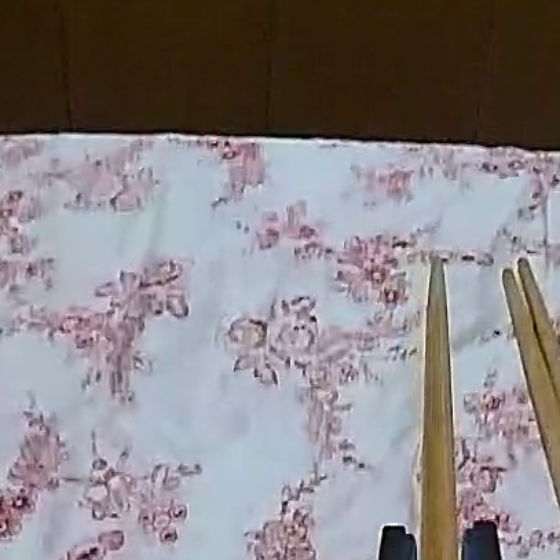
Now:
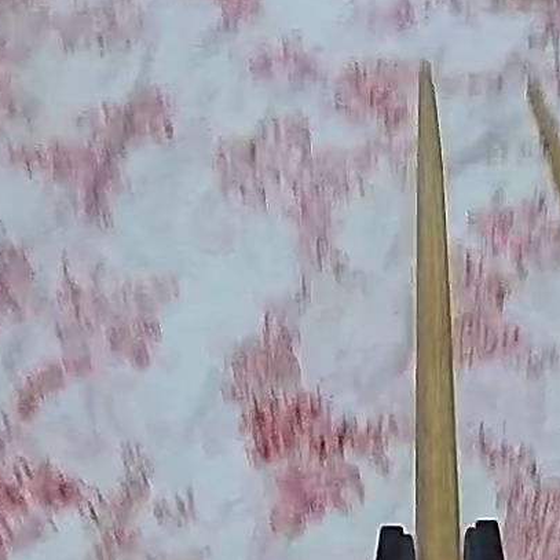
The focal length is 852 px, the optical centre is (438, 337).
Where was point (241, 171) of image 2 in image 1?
[253, 351]
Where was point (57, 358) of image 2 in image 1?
[92, 537]
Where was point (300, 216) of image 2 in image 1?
[310, 401]
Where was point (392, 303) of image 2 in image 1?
[396, 488]
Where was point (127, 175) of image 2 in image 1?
[147, 350]
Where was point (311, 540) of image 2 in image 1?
out of view
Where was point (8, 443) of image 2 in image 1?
out of view
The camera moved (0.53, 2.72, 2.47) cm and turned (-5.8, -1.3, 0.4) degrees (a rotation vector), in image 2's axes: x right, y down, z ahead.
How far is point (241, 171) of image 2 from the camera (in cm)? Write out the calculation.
In image 1: (253, 351)
Lens distortion: too large to triangulate
Depth ~ 24.9 cm
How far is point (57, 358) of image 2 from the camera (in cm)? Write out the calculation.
In image 1: (92, 537)
Lens distortion: too large to triangulate
Depth ~ 19.5 cm
